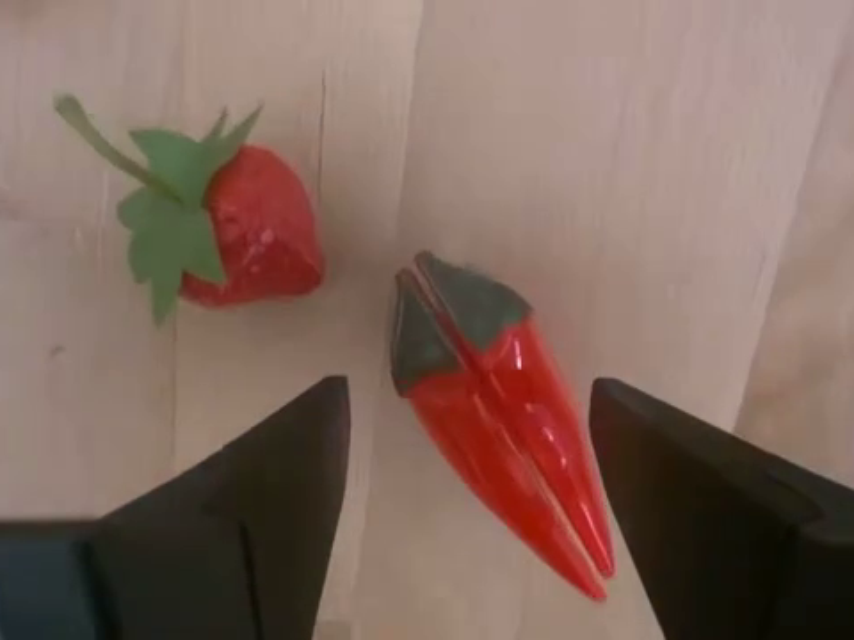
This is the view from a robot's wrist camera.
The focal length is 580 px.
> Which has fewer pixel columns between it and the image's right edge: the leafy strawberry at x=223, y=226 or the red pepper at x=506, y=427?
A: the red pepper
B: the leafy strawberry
A
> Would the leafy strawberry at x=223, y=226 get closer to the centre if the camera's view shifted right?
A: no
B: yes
A
